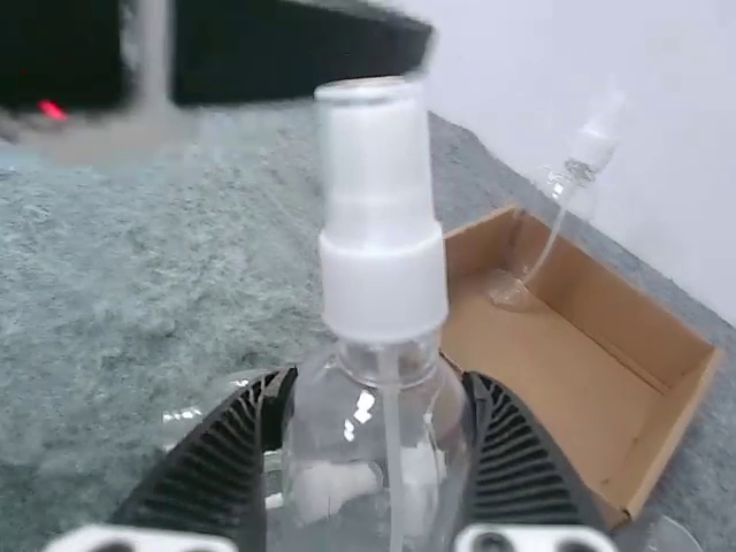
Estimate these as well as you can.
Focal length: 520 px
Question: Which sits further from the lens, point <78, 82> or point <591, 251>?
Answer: point <591, 251>

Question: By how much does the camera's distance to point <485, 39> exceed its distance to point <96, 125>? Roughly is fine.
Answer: 16 inches

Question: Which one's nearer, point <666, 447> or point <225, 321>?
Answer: point <666, 447>

